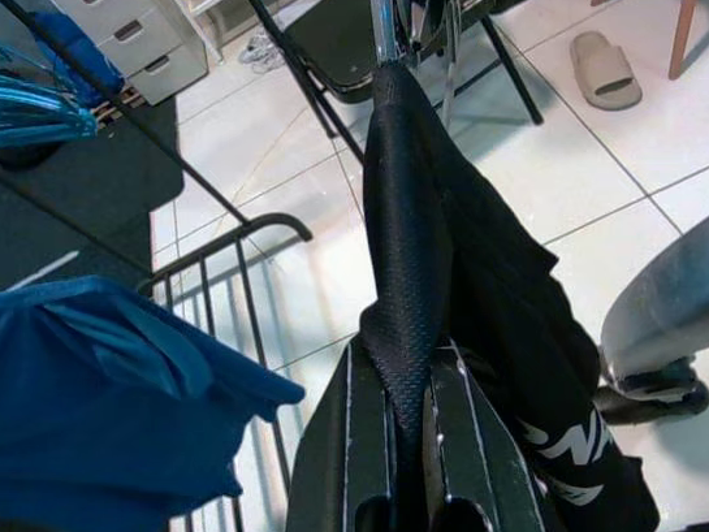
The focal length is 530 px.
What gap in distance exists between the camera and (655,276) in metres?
0.434

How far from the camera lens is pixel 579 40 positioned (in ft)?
3.955

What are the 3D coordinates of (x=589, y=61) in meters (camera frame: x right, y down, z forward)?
(0.508, -0.441, 1.143)

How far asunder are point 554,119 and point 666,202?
322 millimetres

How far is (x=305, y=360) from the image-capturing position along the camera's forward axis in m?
1.166

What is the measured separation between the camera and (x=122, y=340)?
1.501ft

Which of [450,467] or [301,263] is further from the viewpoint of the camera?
[301,263]

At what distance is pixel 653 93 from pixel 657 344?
0.834 m

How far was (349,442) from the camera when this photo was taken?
71mm

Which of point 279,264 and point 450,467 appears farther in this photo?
point 279,264

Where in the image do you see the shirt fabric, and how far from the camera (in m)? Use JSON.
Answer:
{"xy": [405, 288], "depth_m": 0.092}

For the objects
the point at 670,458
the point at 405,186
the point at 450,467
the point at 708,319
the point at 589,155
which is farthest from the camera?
the point at 589,155

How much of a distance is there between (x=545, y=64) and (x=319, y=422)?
137.7 cm

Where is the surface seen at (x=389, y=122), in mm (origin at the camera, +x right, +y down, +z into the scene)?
(8, -34, 127)

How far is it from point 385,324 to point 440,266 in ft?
0.056

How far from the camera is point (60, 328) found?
447 mm

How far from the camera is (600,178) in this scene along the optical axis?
1.048 meters

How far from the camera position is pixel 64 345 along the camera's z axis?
0.458m
